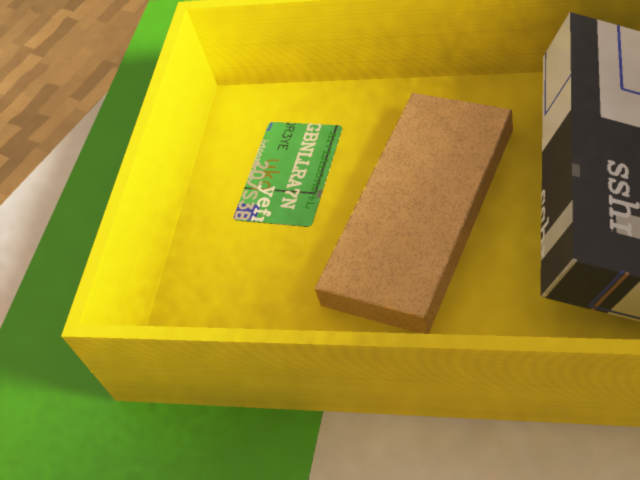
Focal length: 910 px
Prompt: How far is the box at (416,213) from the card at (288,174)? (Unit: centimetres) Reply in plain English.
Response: Looks like 10.5 cm.

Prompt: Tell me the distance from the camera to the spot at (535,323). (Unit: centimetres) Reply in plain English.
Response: Maybe 50.3 cm.

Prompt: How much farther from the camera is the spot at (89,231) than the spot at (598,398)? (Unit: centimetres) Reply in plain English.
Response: The spot at (89,231) is farther by 17.3 cm.

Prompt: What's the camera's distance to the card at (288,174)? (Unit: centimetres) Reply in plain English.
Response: About 60.4 cm from the camera.

